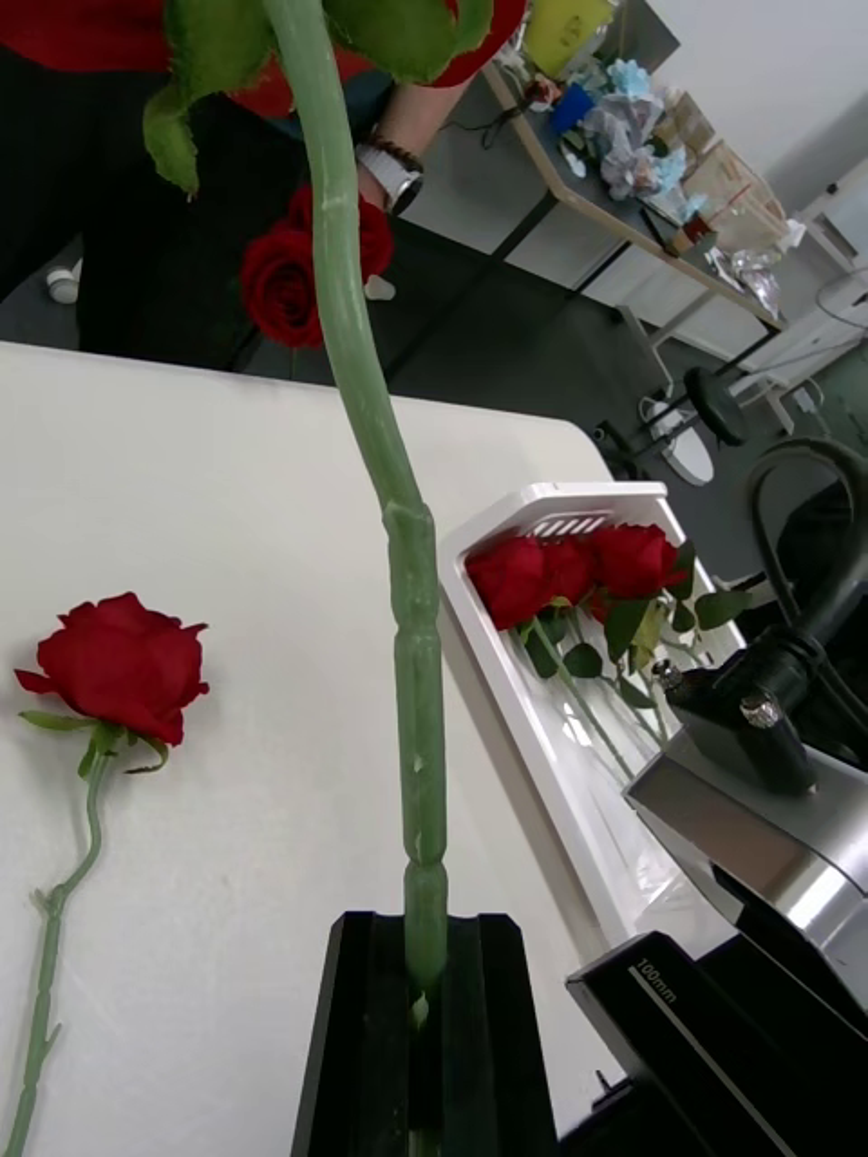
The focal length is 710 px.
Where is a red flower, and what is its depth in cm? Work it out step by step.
Location: (122, 660)
Edge pixels: (57, 633), (200, 693)
Apparent size = √((200 - 57)² + (693 - 633)²) = 155 px
Physical size ≈ 7.8 cm
Distance from the camera = focal length × physical size / apparent size = 710 × 7.8 / 155 = 35.7 cm
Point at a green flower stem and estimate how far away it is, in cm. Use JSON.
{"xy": [565, 677], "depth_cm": 62.2}
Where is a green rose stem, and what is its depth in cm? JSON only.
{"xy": [98, 756], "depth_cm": 36.4}
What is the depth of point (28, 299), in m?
1.412
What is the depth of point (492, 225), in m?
2.851
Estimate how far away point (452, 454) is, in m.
0.743
